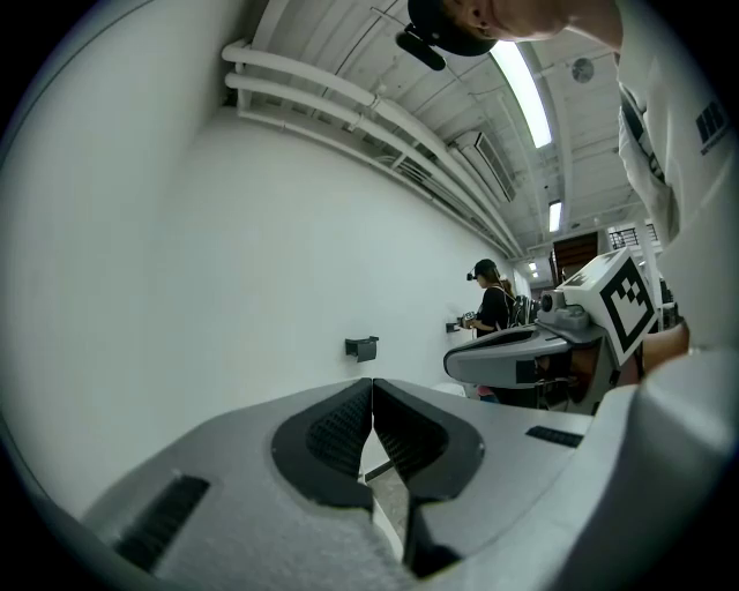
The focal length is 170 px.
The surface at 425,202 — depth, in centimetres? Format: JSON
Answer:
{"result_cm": 180.1}
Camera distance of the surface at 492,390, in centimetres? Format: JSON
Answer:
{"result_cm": 11.2}
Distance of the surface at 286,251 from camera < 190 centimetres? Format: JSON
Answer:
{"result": true}
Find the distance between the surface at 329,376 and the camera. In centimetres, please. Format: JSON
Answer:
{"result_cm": 92.7}
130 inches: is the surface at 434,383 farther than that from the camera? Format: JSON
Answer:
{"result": false}
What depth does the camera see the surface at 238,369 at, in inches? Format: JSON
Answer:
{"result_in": 26.3}
